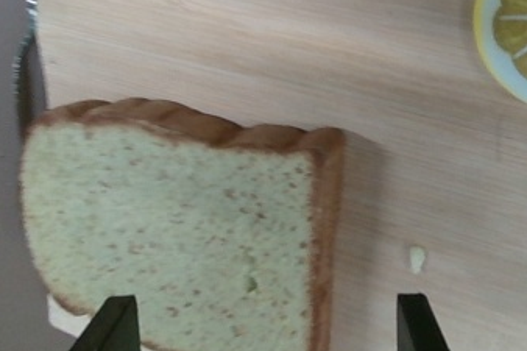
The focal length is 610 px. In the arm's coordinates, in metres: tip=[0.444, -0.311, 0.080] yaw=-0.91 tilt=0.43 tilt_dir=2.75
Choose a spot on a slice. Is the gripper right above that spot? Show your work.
Slice: pixel (180, 242)
Spot straight below the gripper: (340, 207)
Error right in the image ~ -0.065 m
Error up in the image ~ -0.023 m
Image right, in the arm's axes = (cos(yaw), sin(yaw)) = (cos(-0.91), sin(-0.91)) = (0.614, -0.790)
Image up, in the arm's axes = (-sin(yaw), cos(yaw)) = (0.790, 0.614)
Move = error right * image right + error up * image up = -0.065 * (0.614, -0.790) + (-0.023) * (0.790, 0.614) = (-0.058, 0.037) m
Goal = tip + move = (0.444, -0.311) + (-0.058, 0.037) = (0.386, -0.274) m
Length of the move = sqrt((-0.058)**2 + 0.037**2) = 0.069 m
Lined up (within 0.02 m)? 0.069 >= 0.02, so no
